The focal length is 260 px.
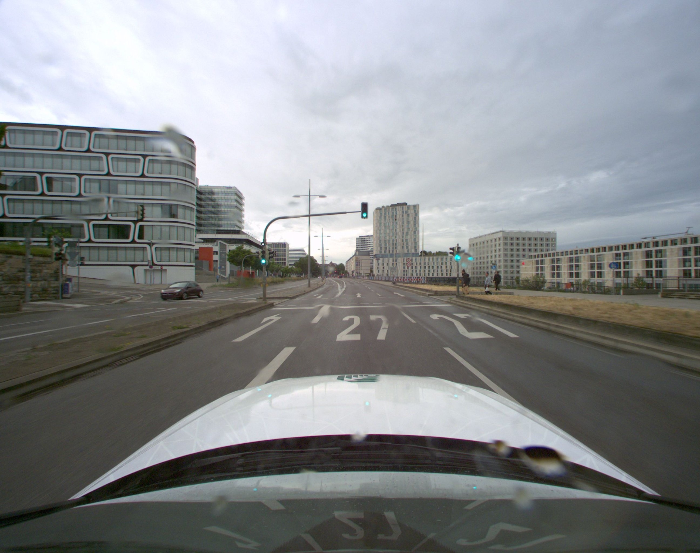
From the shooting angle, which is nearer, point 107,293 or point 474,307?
point 474,307

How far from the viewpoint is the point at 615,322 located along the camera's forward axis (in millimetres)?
5701

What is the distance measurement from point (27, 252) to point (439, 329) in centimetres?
2561

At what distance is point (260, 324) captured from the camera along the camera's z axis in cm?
876

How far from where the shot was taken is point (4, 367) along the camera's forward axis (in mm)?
4067

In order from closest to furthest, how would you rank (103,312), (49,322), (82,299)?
1. (49,322)
2. (103,312)
3. (82,299)

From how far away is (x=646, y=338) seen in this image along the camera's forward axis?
510cm

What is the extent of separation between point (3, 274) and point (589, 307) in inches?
1127

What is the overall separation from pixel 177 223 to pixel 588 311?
51145 millimetres

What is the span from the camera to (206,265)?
73.3 m

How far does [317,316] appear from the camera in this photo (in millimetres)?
10206

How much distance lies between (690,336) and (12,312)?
78.7 feet

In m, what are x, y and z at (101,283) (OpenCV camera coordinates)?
(-34.28, 1.10, 35.37)

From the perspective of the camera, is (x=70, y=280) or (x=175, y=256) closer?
(x=70, y=280)

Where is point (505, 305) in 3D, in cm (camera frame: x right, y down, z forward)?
(570, 115, 994)

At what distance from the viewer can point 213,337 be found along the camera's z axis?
22.8 feet

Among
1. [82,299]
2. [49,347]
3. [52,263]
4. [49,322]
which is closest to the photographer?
[49,347]

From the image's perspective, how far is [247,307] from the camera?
12.0 m

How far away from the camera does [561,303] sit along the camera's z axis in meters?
9.01

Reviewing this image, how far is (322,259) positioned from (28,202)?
172ft

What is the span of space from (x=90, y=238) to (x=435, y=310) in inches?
2149

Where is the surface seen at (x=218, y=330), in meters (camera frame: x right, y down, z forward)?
(-4.12, 1.64, 7.92)
